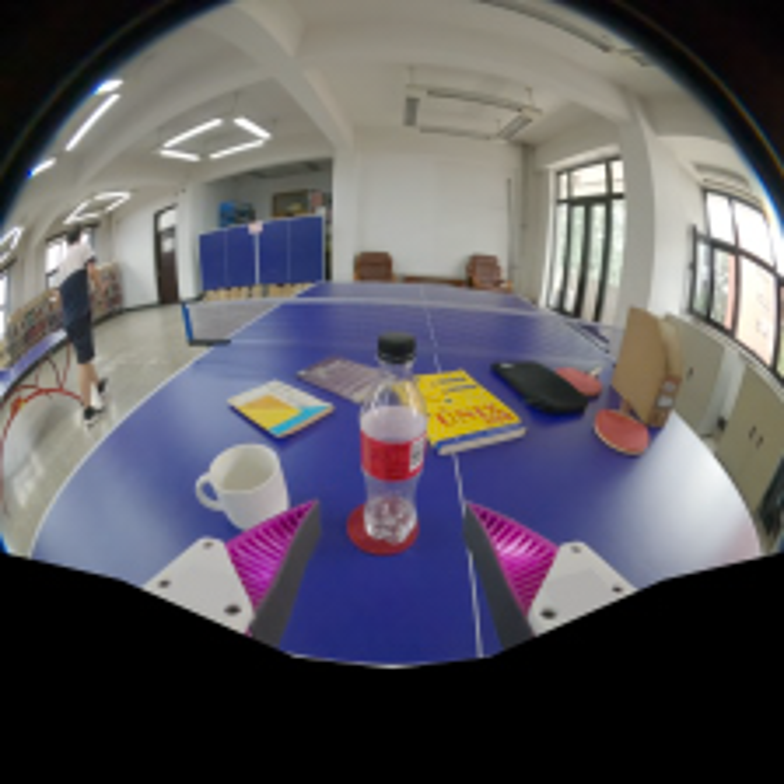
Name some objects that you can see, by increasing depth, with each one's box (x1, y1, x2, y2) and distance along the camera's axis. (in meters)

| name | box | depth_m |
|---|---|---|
| plastic bottle | [360, 332, 427, 542] | 0.251 |
| red round coaster | [346, 504, 420, 556] | 0.362 |
| white mug | [196, 444, 290, 528] | 0.371 |
| red table tennis paddle | [595, 410, 651, 455] | 0.540 |
| yellow book | [416, 371, 525, 455] | 0.569 |
| yellow and blue notebook | [228, 382, 332, 438] | 0.585 |
| black pouch | [490, 360, 588, 413] | 0.673 |
| dark purple book | [298, 357, 382, 402] | 0.708 |
| red table tennis paddle | [556, 368, 602, 396] | 0.734 |
| table tennis net | [182, 290, 609, 364] | 1.211 |
| brown chair | [354, 252, 396, 280] | 5.350 |
| brown chair | [466, 256, 511, 294] | 5.441 |

